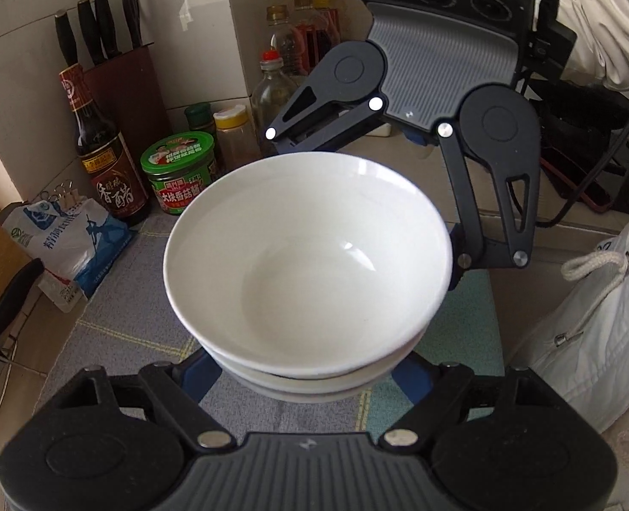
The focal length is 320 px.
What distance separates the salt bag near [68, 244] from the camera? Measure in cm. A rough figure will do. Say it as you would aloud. Thirty centimetres
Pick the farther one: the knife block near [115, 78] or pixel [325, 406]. The knife block near [115, 78]
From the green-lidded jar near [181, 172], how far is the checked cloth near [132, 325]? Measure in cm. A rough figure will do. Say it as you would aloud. Nineteen centimetres
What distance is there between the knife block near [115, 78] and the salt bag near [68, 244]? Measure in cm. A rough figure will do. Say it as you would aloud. Twenty-three centimetres
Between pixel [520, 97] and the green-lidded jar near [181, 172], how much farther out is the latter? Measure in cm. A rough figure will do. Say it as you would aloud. Twenty-five centimetres
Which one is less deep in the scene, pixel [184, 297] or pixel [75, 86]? Pixel [184, 297]
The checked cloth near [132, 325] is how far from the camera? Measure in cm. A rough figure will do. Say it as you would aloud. Twenty-eight centimetres
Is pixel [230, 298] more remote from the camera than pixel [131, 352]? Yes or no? No
